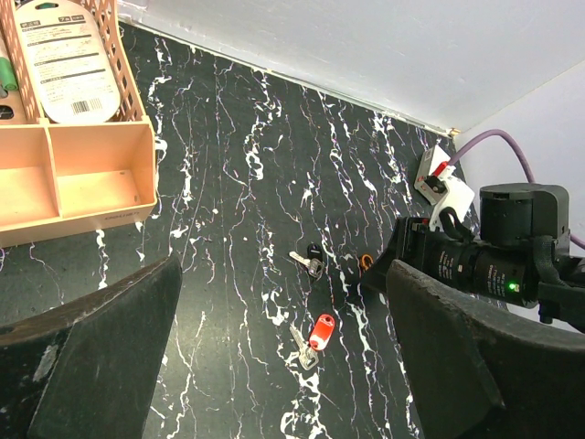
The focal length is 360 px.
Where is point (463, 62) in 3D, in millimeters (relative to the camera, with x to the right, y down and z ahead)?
(334, -298, 665)

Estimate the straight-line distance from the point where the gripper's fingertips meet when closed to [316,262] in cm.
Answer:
33.3

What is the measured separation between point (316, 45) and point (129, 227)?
41.8cm

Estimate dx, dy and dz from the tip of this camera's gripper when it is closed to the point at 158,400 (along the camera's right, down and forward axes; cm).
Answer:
(-11.4, 14.4, 17.5)

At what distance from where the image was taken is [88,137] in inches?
12.18

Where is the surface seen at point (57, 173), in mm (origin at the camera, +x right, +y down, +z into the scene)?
(-219, -46, 339)

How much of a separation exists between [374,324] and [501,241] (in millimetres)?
215

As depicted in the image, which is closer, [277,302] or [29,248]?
[29,248]

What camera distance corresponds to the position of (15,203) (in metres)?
0.31

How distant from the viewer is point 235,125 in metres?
0.50

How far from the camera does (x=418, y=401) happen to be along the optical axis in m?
0.11

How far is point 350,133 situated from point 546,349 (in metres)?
0.60

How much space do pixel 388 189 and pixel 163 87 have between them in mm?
395

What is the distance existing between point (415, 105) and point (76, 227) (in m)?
0.69

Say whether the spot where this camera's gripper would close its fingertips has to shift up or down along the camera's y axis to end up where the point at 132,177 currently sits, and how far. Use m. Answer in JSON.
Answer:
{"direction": "up", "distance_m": 0.066}

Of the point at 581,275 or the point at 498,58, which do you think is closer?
the point at 581,275

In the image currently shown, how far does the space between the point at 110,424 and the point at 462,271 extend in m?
0.36

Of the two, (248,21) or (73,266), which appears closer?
(73,266)

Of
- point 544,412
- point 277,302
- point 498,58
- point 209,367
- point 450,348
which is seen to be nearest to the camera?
point 544,412

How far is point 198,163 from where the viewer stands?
442 mm

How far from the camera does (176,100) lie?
460 millimetres

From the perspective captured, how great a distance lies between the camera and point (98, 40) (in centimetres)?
37.5

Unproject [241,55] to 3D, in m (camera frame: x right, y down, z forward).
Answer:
(-0.069, -0.259, 0.556)

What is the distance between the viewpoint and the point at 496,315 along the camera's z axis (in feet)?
0.28

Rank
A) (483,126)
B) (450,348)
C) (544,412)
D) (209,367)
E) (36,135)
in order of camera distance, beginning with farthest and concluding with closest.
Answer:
(483,126) > (209,367) > (36,135) > (450,348) > (544,412)

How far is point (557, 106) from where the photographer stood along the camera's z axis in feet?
2.32

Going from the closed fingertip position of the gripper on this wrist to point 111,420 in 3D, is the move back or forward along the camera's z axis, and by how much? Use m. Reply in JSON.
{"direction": "back", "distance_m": 0.058}
